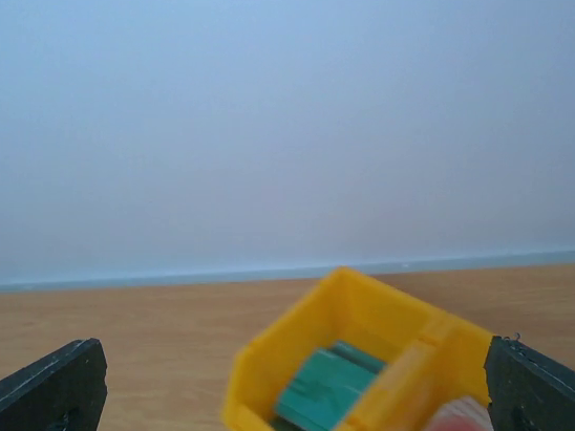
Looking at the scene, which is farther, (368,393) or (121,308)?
(121,308)

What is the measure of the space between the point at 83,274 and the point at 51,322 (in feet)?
0.33

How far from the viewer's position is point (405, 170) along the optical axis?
461 mm

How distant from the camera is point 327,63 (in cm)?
40.8

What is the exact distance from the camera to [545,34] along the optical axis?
14.17 inches

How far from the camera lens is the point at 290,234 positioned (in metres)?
0.54

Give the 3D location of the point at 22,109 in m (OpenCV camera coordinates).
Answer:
(-0.323, -0.129, 0.502)

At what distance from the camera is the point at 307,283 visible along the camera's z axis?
0.53 m

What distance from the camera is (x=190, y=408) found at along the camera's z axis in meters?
0.42

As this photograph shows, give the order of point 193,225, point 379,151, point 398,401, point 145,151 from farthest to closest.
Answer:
1. point 193,225
2. point 145,151
3. point 379,151
4. point 398,401

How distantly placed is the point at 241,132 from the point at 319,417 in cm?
30.3

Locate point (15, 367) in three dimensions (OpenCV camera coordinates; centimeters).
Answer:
(-34.7, 19.4, 52.3)

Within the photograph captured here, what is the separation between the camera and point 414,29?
37.7 centimetres

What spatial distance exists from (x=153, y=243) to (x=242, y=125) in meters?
0.24

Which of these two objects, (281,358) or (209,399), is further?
(209,399)

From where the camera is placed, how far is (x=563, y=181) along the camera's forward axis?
0.43 metres

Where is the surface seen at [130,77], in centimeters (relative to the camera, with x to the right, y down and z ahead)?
(-17.2, -15.2, 45.3)

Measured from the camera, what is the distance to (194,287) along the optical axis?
0.57 metres

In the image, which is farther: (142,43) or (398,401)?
(142,43)

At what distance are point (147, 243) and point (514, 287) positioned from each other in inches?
18.88

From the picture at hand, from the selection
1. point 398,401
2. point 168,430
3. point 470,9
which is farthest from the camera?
point 168,430

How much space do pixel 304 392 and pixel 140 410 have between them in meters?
0.18

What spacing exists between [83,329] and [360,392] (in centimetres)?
39.2
